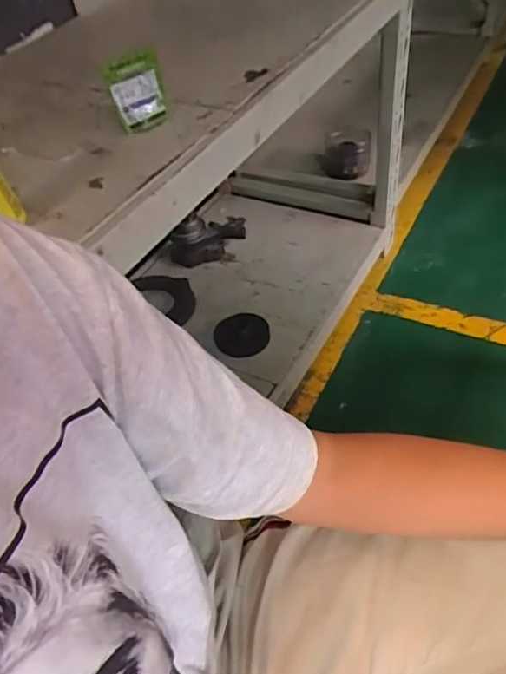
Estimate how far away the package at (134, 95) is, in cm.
74.4
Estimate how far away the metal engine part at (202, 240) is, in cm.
156.3
